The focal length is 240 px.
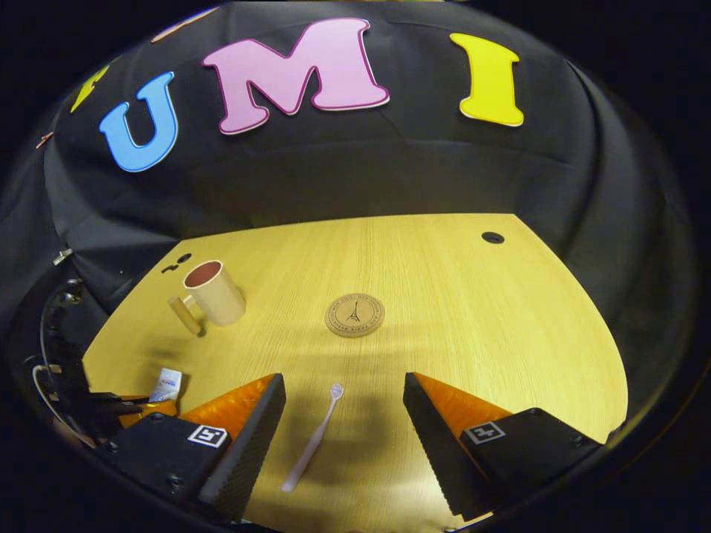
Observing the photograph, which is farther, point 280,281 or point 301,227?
point 301,227

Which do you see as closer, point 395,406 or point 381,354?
point 395,406

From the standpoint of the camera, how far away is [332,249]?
508 mm

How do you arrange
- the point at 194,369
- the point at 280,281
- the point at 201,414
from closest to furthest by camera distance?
1. the point at 201,414
2. the point at 194,369
3. the point at 280,281

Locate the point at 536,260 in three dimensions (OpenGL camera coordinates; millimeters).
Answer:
(391, 17, -405)

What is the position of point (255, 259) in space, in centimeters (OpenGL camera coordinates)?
(-22.9, 1.9, -51.5)

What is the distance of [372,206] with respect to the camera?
0.59 meters

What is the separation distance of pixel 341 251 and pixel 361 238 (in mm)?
65

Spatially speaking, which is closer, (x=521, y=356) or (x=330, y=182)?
(x=521, y=356)

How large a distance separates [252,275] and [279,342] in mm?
212

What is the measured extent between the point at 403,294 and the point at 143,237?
0.87 m

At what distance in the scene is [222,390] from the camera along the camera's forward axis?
9.50 inches

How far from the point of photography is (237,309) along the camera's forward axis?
1.166ft

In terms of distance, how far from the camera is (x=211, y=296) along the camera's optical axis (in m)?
0.31

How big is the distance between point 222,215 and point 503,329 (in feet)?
2.37

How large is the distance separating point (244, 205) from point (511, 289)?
0.65 meters

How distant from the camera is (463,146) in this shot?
1.442 feet

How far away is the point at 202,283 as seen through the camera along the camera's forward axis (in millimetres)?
342

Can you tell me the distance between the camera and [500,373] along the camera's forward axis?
22.8 centimetres

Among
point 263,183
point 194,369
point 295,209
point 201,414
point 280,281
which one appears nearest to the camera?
point 201,414

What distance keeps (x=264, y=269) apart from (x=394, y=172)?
0.38 metres

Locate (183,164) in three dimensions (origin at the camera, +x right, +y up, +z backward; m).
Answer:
(-0.424, 0.300, -0.434)

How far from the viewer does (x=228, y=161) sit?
456mm
